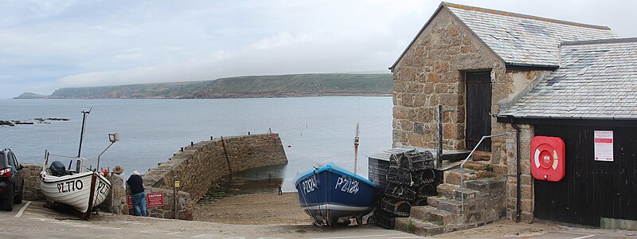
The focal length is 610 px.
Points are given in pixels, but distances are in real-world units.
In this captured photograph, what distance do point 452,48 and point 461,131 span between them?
1.82 meters

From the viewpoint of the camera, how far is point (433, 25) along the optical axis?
13.8 m

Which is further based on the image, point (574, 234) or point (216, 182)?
point (216, 182)

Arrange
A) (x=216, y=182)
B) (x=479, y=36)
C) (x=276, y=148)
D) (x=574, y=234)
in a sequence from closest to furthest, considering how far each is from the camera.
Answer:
1. (x=574, y=234)
2. (x=479, y=36)
3. (x=216, y=182)
4. (x=276, y=148)

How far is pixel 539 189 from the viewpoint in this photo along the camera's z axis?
11797 millimetres

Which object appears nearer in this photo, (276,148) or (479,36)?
(479,36)

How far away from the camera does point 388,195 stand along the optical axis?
12500 millimetres

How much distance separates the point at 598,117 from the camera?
10523mm

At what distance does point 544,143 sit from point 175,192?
9.60 meters

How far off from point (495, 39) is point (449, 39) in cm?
100

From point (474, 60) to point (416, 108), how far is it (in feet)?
6.65

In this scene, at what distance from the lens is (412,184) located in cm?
1223

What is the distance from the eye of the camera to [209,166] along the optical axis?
32531mm

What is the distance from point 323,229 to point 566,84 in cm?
577

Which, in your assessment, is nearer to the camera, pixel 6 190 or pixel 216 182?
pixel 6 190

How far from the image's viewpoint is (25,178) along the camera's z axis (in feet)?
46.6

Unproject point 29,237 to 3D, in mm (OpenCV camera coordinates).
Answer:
(-4498, 1825, 9484)

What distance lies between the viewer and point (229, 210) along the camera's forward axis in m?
22.6

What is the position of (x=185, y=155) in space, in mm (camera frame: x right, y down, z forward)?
(-6085, 1663, 28016)

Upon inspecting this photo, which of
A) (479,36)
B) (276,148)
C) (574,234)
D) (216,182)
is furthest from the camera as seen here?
(276,148)

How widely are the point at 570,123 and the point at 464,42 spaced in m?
3.02

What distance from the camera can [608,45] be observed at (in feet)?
44.0

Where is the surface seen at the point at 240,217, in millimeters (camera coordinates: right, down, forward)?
(-2572, 3258, 20219)
